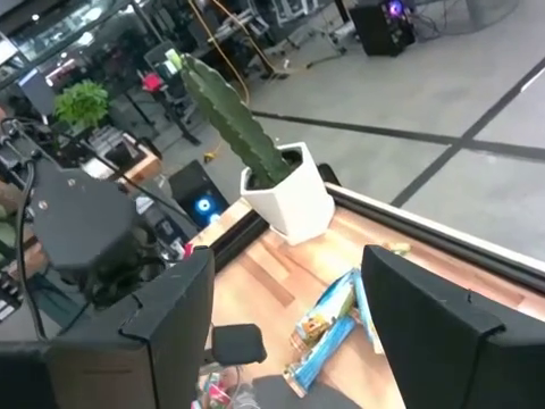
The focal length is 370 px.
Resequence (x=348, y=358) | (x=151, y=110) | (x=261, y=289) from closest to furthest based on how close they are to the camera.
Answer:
(x=348, y=358) < (x=261, y=289) < (x=151, y=110)

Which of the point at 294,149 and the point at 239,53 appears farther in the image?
the point at 239,53

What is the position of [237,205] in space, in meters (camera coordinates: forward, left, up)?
(0.906, 0.085, -0.001)

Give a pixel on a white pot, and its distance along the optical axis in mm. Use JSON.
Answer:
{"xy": [281, 194], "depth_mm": 608}

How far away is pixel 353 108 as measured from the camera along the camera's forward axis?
2.977 m

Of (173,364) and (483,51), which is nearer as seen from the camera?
(173,364)

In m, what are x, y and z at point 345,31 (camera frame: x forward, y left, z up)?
(4.123, -0.814, 1.929)

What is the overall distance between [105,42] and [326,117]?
2.975m

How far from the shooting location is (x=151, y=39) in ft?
14.587

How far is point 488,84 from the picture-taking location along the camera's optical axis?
2.280 metres

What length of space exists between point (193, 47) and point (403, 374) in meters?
5.041

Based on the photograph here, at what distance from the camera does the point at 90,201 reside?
265mm

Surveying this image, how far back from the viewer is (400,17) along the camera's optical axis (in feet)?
10.486

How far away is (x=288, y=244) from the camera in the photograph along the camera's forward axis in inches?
27.59

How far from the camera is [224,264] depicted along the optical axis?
0.749 metres

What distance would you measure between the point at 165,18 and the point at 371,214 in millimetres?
4636

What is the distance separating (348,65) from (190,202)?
8.241 feet

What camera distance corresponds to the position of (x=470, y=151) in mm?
1921
